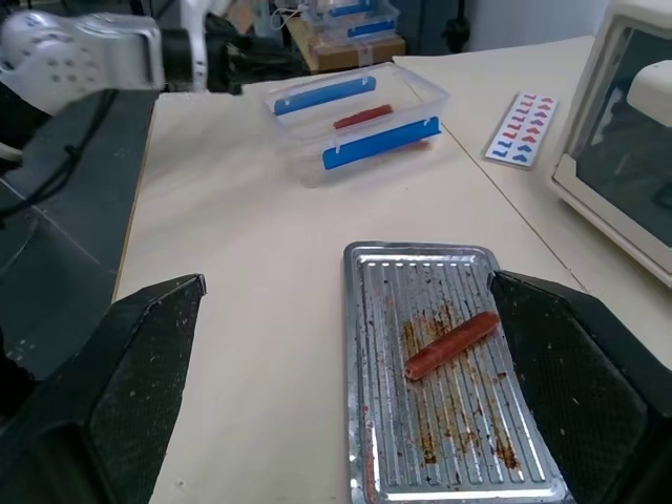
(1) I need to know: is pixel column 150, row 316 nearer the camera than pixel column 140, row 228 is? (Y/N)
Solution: Y.
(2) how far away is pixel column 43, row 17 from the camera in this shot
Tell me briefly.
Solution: Approximately 12.3 inches.
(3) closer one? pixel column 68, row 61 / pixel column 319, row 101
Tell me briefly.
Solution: Pixel column 68, row 61 is closest.
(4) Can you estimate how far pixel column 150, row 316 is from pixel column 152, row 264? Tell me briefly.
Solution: My estimate is 12.6 inches.
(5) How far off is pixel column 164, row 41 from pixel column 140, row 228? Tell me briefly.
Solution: Roughly 6.8 inches.
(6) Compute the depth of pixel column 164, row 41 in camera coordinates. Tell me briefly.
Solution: Approximately 14.1 inches.
